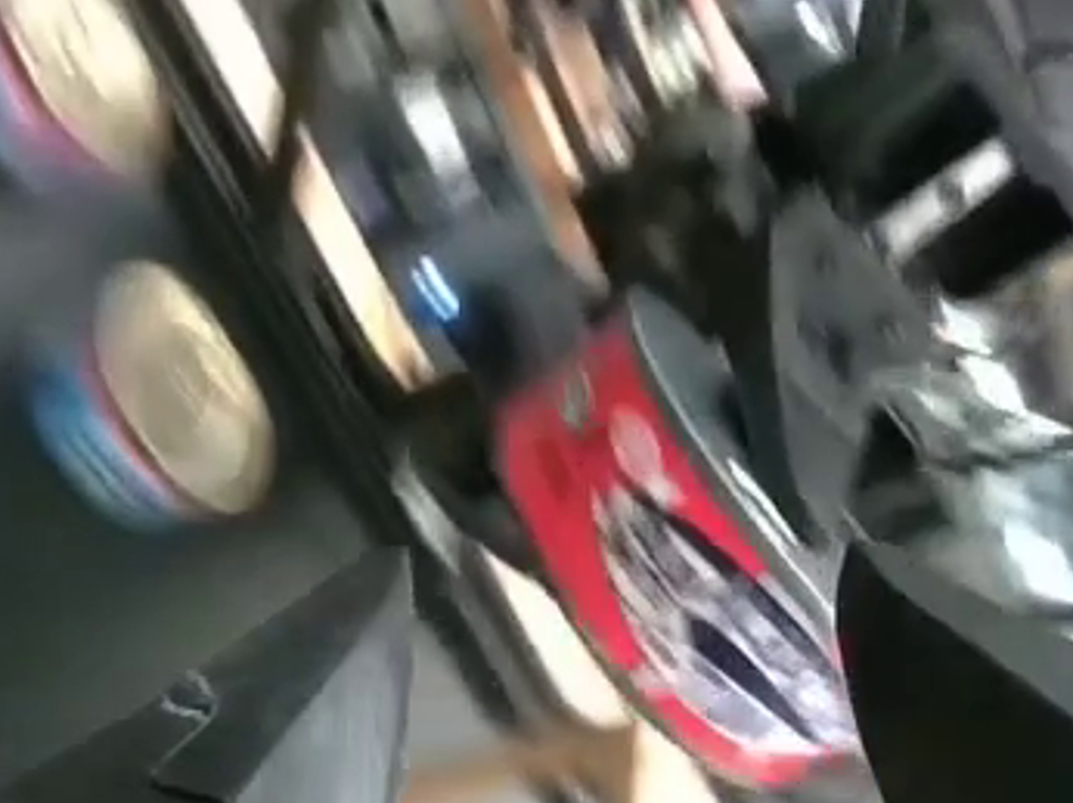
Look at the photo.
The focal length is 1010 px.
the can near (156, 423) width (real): 0.09m.
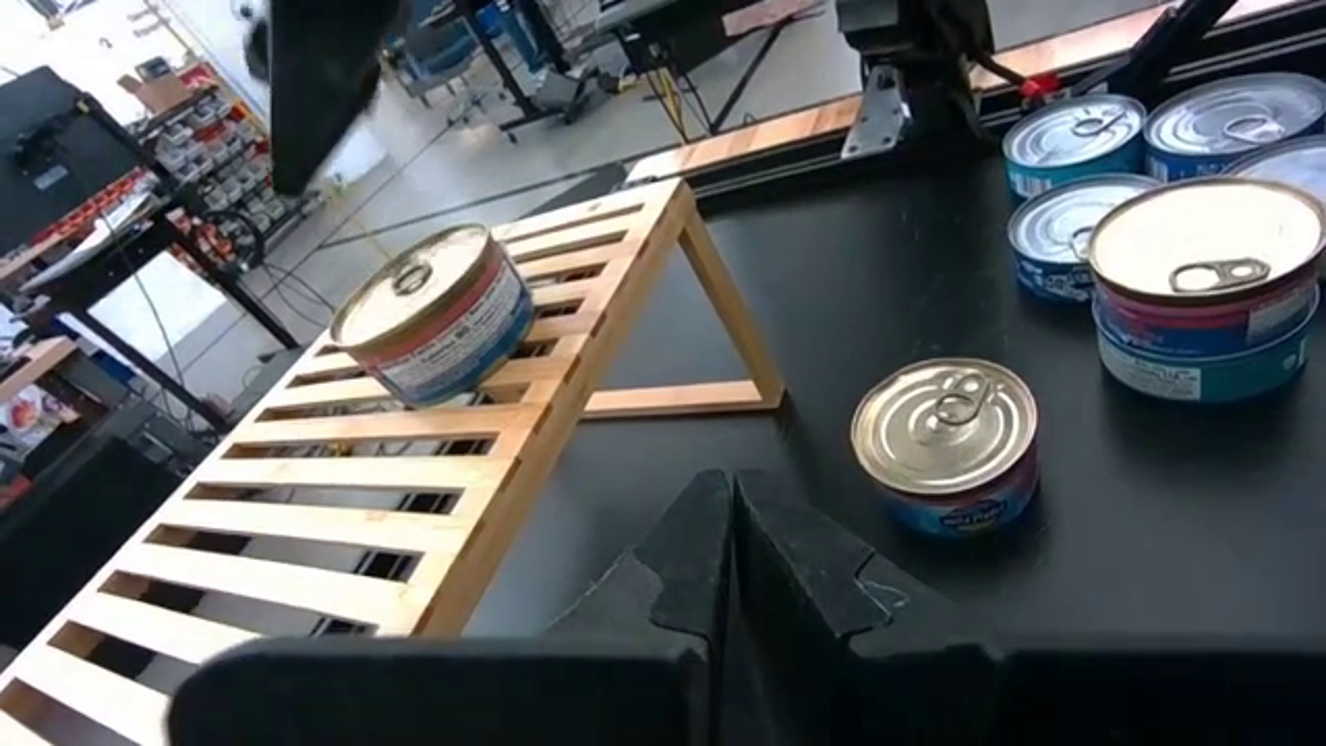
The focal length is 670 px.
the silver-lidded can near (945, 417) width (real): 0.08m.
